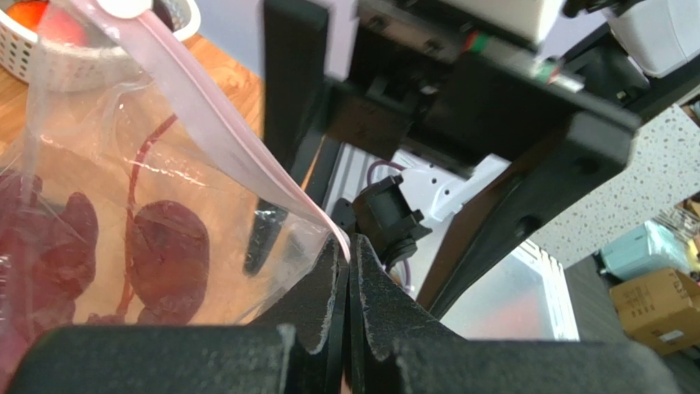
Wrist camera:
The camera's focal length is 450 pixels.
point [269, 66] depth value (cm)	15.6
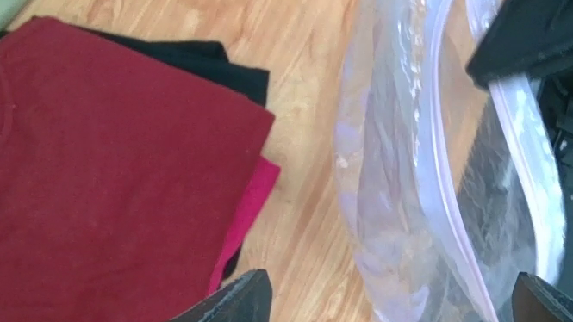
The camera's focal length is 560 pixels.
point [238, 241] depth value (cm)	47.2
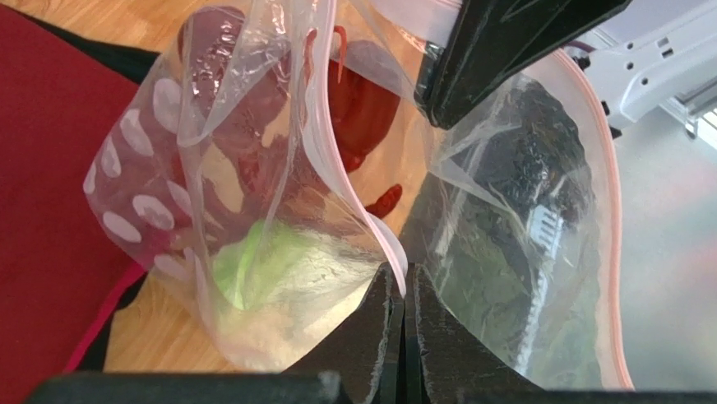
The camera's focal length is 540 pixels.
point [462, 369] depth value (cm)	7.9
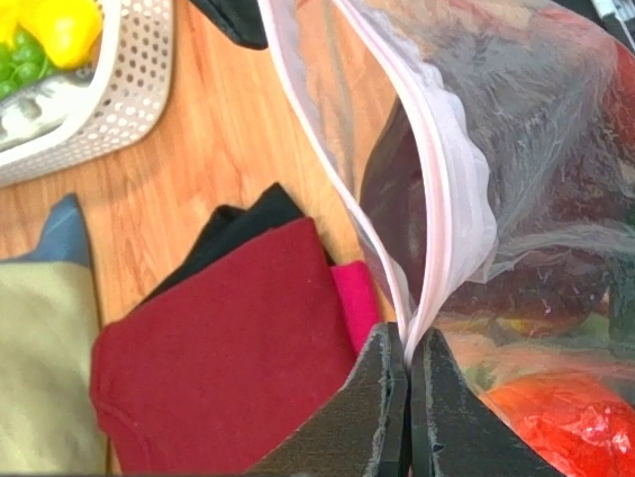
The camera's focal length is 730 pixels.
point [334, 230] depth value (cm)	51.9
